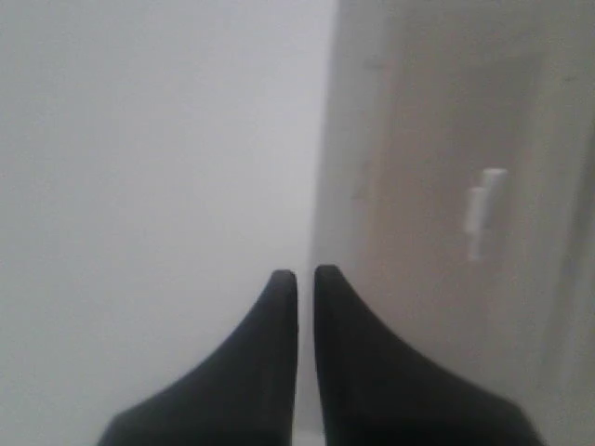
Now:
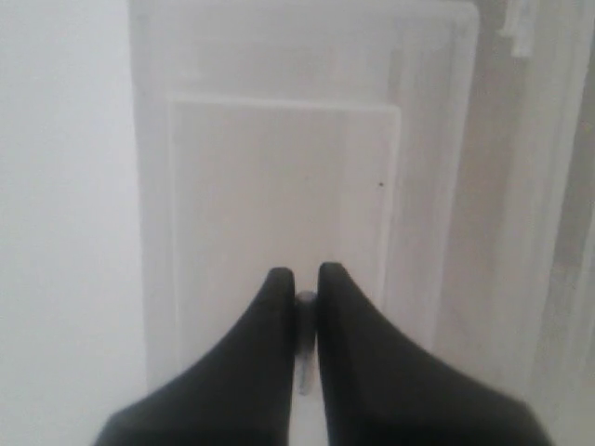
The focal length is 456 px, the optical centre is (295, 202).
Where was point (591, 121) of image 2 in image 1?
out of view
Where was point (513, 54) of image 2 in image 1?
out of view
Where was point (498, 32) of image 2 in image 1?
out of view
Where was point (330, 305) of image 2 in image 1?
on the gripper
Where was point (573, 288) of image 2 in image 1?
out of view
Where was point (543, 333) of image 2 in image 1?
out of view
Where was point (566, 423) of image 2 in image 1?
out of view
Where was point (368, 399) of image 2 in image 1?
on the gripper
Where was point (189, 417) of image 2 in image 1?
on the gripper
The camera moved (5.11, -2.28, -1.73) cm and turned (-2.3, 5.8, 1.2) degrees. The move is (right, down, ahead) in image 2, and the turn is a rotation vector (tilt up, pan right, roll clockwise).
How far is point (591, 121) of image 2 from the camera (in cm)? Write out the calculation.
In image 1: out of view, so can't triangulate
Depth ≈ 16.2 cm
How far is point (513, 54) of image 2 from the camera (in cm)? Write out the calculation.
In image 1: out of view, so can't triangulate
Depth ≈ 16.2 cm
